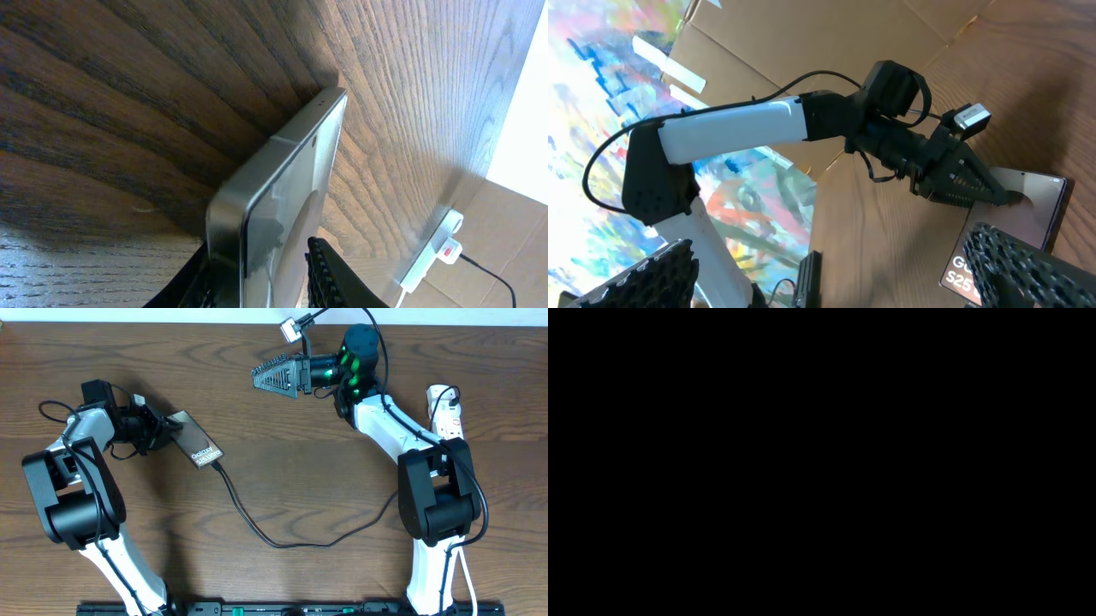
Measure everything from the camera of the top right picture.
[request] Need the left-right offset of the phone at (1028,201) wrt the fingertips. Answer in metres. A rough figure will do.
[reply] 0.24m to the right
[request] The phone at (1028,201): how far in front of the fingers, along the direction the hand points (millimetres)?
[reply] 193mm
